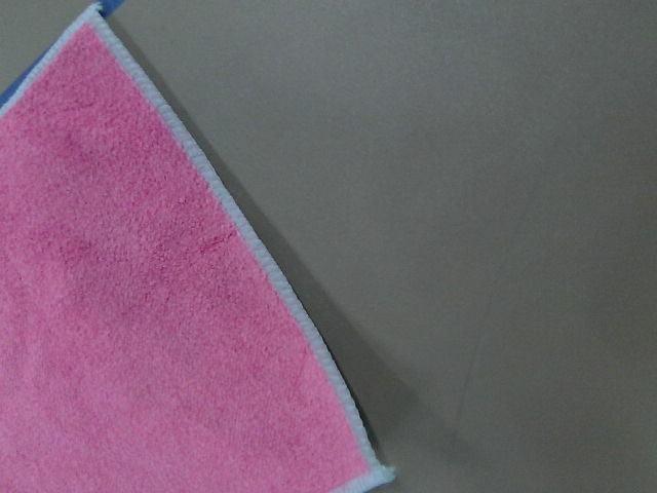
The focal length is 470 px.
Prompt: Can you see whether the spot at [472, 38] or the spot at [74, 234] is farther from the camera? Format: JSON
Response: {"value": "spot at [74, 234]"}

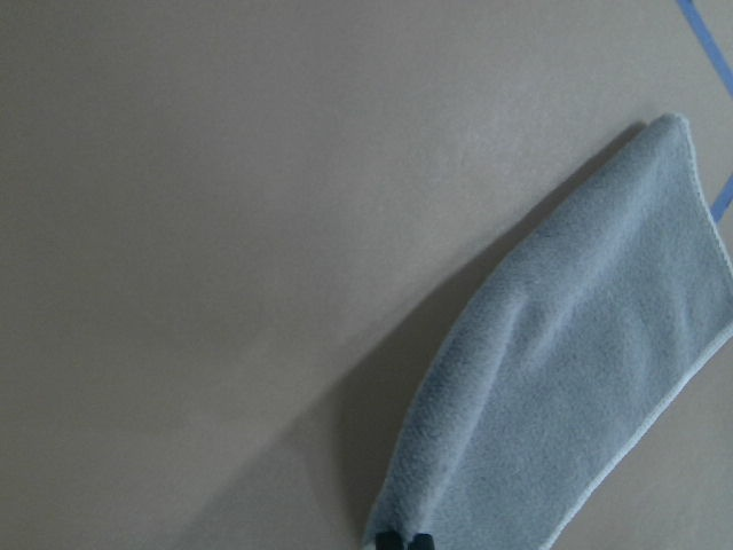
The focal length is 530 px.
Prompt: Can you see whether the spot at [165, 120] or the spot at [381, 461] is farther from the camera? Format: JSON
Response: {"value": "spot at [381, 461]"}

